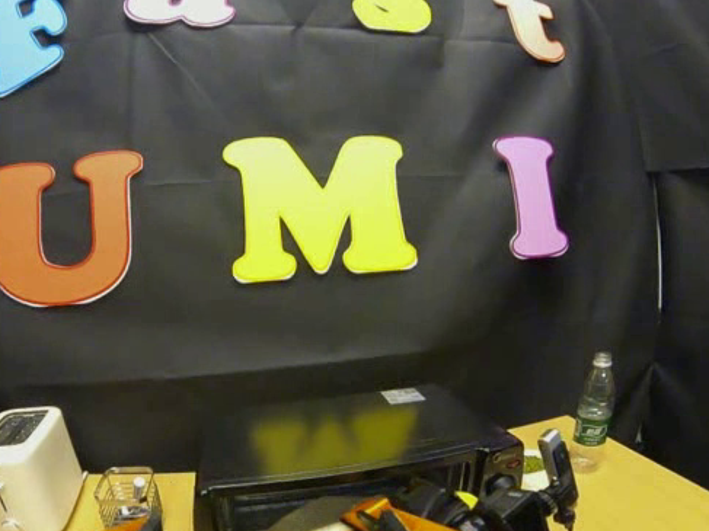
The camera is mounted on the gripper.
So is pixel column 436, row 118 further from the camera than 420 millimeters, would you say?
yes
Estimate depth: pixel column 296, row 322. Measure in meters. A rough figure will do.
0.75 meters
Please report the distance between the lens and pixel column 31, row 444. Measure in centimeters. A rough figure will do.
41 centimeters
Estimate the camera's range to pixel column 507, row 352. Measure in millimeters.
867 millimeters
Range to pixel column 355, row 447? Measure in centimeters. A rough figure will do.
41 centimeters
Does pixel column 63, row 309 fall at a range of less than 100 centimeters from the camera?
yes
